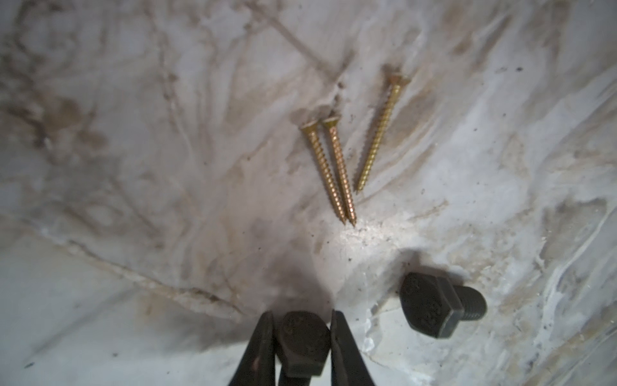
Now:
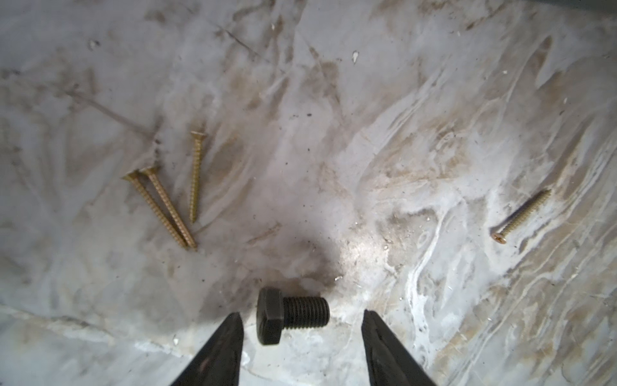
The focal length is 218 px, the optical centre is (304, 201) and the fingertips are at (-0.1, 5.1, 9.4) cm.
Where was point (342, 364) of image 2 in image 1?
[460, 356]
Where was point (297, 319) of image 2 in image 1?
[467, 312]
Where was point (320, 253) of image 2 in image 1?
[477, 239]
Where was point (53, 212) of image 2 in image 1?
[202, 165]
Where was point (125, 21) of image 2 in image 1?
out of view
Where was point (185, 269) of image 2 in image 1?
[334, 245]
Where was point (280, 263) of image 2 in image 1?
[434, 247]
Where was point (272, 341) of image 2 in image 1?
[443, 334]
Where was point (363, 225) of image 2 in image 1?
[530, 212]
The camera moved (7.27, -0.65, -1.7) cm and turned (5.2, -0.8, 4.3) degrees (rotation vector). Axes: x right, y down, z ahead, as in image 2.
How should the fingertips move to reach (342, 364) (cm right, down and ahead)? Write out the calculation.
Same point in image 1: (460, 356)
Lens distortion: small
Corrected for the turn = (460, 356) rotated by (-5.2, 0.8, -4.3) degrees = (489, 376)
Disparity in x = 489 - 342 = 147 px
Pixels from centre = 489 - 304 = 185 px
Depth = (focal length × move right - pixels from centre × move ahead) / disparity = (218 × 7.27 - 185 × (-1.7)) / 147 = (1584.86 - (-314.5)) / 147 = 1899.36 / 147 = 12.9 cm
Right of the camera ≈ 2.3 cm
Down from the camera ≈ 9.0 cm
Offset = (right, down, depth) - fingertips = (2.3, 9.0, 12.9) - (-0.1, 5.1, 9.4) = (2.4, 3.9, 3.5) cm
Is that point where the fingertips would close? no
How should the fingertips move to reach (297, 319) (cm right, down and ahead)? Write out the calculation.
Same point in image 1: (467, 312)
Lens distortion: small
Corrected for the turn = (467, 312) rotated by (-5.2, 0.8, -4.3) degrees = (489, 326)
Disparity in x = 489 - 297 = 192 px
Pixels from centre = 489 - 304 = 185 px
Depth = (focal length × move right - pixels from centre × move ahead) / disparity = (218 × 7.27 - 185 × (-1.7)) / 192 = (1584.86 - (-314.5)) / 192 = 1899.36 / 192 = 9.9 cm
Right of the camera ≈ -0.3 cm
Down from the camera ≈ 4.9 cm
Offset = (right, down, depth) - fingertips = (-0.3, 4.9, 9.9) - (-0.1, 5.1, 9.4) = (-0.2, -0.2, 0.5) cm
Is that point where the fingertips would close? yes
